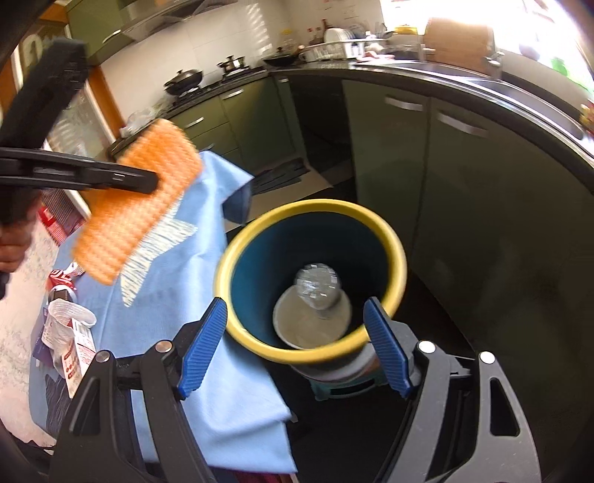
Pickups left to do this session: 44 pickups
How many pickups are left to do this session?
There are 44 pickups left to do.
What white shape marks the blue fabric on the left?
A star shape
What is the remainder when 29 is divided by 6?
The remainder is 5.
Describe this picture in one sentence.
In a kitchen with green cabinets, a gripper faces a yellow-rimmed bin while another tool holds an orange spongy piece above a blue cloth.
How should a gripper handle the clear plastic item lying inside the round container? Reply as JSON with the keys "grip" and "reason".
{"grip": "light and slow", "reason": "thin plastic can crush or slip easily"}
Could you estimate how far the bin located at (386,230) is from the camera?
~0.265 m
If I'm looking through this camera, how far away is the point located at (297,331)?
~0.358 m
